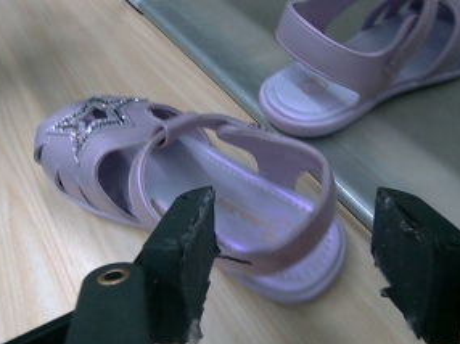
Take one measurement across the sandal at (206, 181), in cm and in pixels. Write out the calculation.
Physical size: about 15.9 cm
Edges: (61, 110), (345, 250)
Size in pixels = sqrt((345 - 61)^2 + (250 - 110)^2) = 317 px
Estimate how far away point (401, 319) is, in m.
0.15
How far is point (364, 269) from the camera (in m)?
0.17
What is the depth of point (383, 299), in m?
0.16
